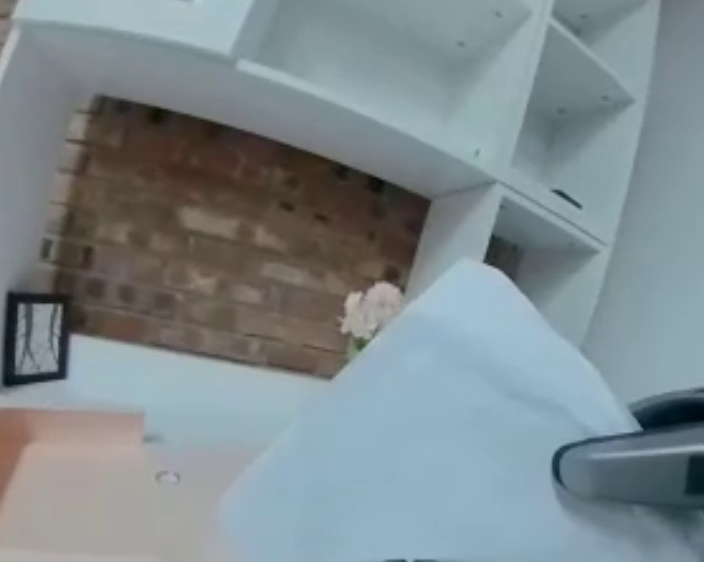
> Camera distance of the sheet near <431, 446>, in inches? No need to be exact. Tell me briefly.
The distance from the camera to the sheet near <431, 446> is 6 in.
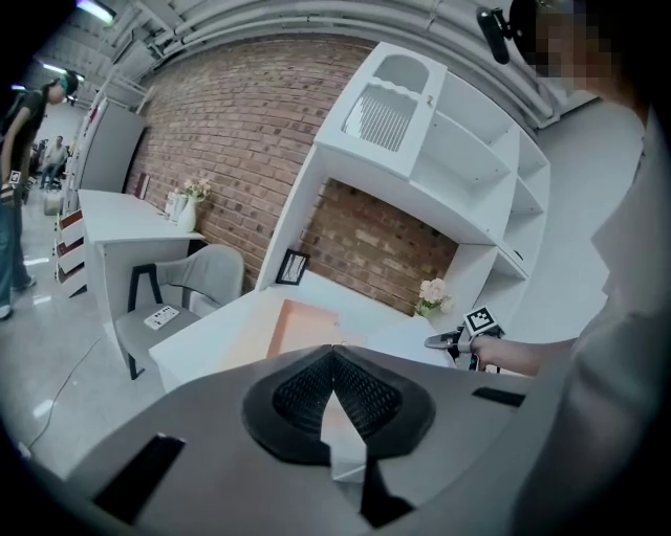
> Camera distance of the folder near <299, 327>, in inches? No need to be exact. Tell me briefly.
The distance from the camera to the folder near <299, 327> is 17 in.
